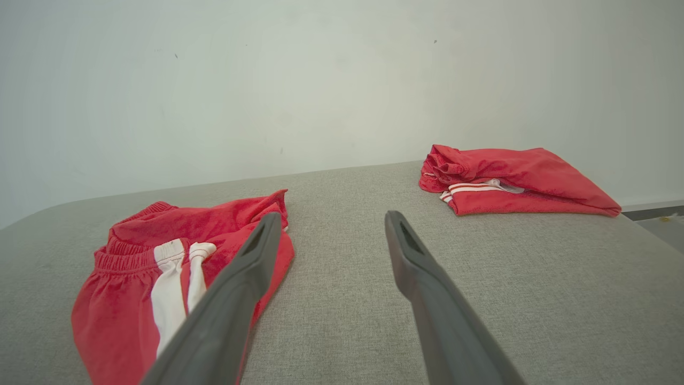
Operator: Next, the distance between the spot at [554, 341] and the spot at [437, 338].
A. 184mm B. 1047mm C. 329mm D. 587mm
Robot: A
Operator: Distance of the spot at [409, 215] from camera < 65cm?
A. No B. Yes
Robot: B
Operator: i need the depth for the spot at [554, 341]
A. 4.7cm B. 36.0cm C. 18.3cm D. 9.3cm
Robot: C
